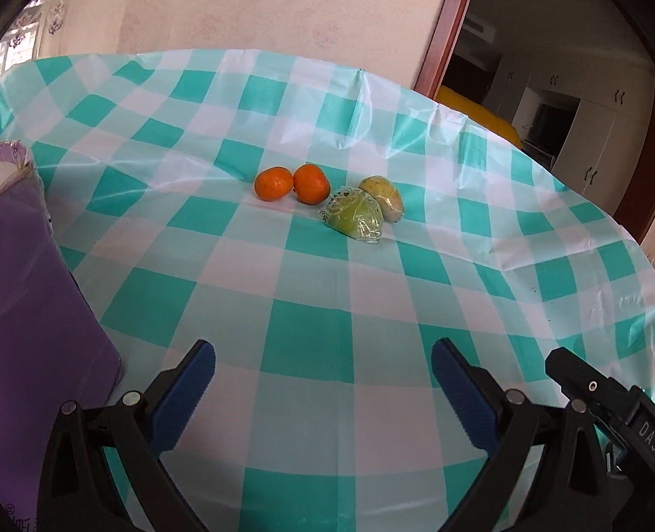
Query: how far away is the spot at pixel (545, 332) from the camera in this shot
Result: 24 centimetres
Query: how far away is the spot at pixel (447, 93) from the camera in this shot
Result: 105 centimetres
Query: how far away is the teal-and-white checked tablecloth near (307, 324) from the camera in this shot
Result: 17 centimetres
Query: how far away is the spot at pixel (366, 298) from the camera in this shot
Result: 21 centimetres
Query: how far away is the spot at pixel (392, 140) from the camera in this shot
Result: 35 centimetres
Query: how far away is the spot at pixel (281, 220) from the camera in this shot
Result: 26 centimetres
